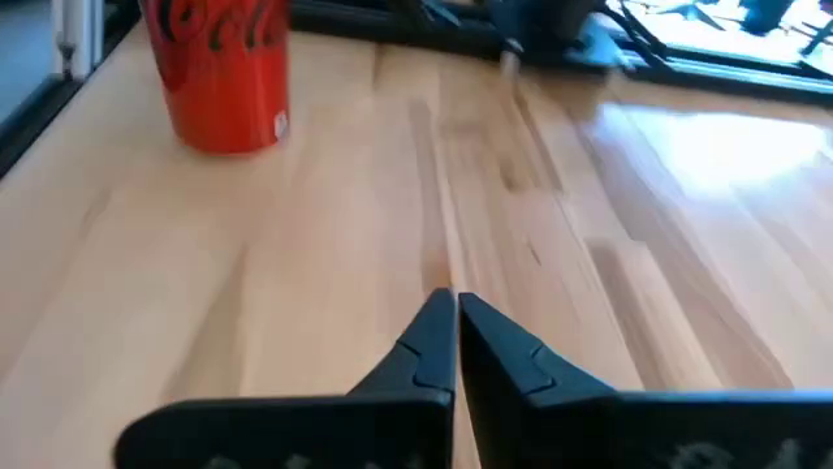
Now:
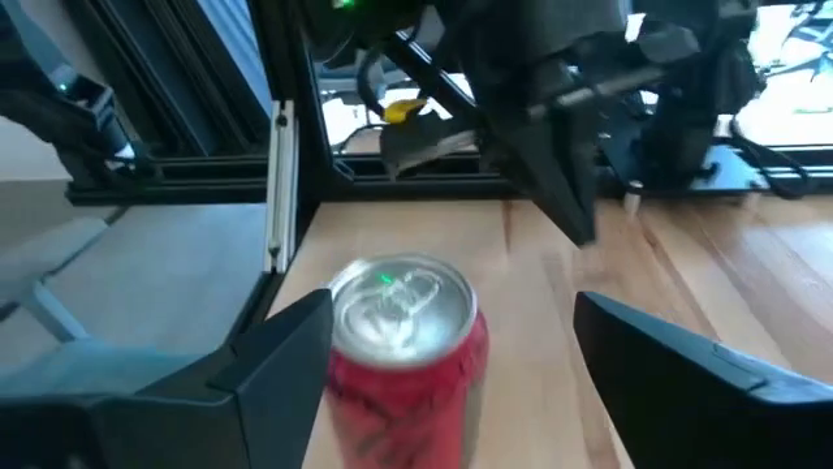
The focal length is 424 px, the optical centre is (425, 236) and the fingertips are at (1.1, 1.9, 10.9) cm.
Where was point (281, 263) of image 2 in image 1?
[79, 67]
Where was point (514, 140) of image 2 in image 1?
out of view
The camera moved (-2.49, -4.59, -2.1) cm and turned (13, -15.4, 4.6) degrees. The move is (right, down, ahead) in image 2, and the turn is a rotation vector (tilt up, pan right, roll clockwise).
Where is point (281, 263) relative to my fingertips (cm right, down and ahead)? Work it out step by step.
Match in image 1: (79, 67)
Lens distortion: small
With the camera's turn undone = (79, 67) rotated by (-13, 15.4, -4.6) degrees = (243, 206)
Parallax in y = 206 - 263 = -57 px
Pixels from centre = 206 - 236 = -30 px
Depth = (focal length * move down - pixels from centre * move ahead) / parallax = (424 * (-4.59) - (-30) * (-2.1)) / (-57) = (-1946.16 - 63) / (-57) = -2009.16 / (-57) = 35.2 cm
Right of the camera = (x - centre x) * depth / focal length = (281 - 425) * 35.2 / 424 = -12.0 cm
Down from the camera = (y - centre y) * depth / focal length = (263 - 236) * 35.2 / 424 = 2.2 cm
Offset = (right, down, depth) - fingertips = (-12.0, 2.2, 35.2) - (1.1, 1.9, 10.9) = (-13.1, 0.3, 24.3) cm
Would the fingertips close on that exact spot? no
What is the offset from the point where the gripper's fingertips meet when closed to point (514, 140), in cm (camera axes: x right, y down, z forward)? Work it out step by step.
Match in image 1: out of view, so can't triangulate
Estimated depth: about 22.8 cm
Right of the camera = (x - centre x) * depth / focal length = (514 - 425) * 22.8 / 424 = 4.8 cm
Down from the camera = (y - centre y) * depth / focal length = (140 - 236) * 22.8 / 424 = -5.2 cm
Offset = (right, down, depth) - fingertips = (4.8, -5.2, 22.8) - (1.1, 1.9, 10.9) = (3.7, -7.1, 11.9) cm
Would the fingertips close on that exact spot? no
